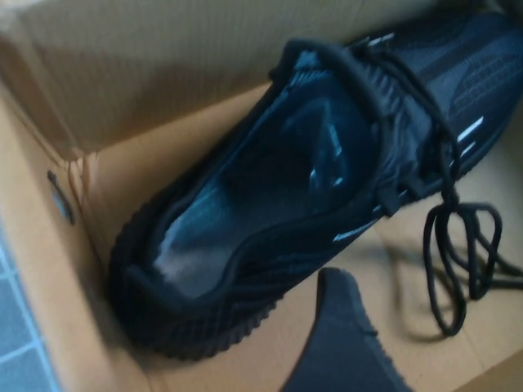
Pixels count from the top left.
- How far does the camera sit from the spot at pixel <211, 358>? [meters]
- It's 0.261 m away.
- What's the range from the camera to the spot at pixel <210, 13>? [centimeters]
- I'd say 21.4 cm.
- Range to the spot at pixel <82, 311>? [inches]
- I'd say 6.2 in.
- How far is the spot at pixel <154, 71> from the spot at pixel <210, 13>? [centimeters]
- Roughly 4.1 cm.
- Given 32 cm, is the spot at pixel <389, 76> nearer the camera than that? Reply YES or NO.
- YES
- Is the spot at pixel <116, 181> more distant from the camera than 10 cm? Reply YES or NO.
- YES
